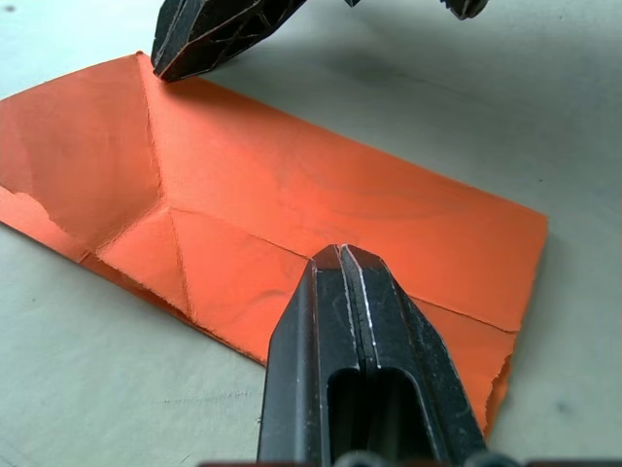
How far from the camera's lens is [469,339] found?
87 millimetres

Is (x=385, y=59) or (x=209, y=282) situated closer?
(x=209, y=282)

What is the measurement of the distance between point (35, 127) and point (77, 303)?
5.5cm

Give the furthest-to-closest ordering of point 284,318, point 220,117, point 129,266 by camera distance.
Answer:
point 220,117 → point 129,266 → point 284,318

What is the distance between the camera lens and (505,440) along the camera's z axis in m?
0.082

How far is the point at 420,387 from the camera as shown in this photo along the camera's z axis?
57mm

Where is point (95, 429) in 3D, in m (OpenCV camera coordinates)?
(-0.046, 0.043, 0.082)

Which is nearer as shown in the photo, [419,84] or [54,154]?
[54,154]

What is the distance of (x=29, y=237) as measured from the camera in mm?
97

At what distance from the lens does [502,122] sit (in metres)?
0.131

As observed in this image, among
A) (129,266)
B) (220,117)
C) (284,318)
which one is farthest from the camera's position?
(220,117)

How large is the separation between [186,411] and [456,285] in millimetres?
70

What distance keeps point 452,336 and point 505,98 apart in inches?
3.78

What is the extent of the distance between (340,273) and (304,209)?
0.037 m

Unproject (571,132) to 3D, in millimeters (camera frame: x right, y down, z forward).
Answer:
(90, -34, 131)

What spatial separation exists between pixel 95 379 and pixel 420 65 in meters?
0.143

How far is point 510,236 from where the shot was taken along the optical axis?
0.338 feet

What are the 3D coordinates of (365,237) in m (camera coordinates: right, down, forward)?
(0.015, 0.001, 0.105)

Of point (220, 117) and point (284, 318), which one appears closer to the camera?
point (284, 318)

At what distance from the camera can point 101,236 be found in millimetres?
96

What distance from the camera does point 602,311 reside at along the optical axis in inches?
3.80

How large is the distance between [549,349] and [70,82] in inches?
6.16

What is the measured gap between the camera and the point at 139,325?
89mm
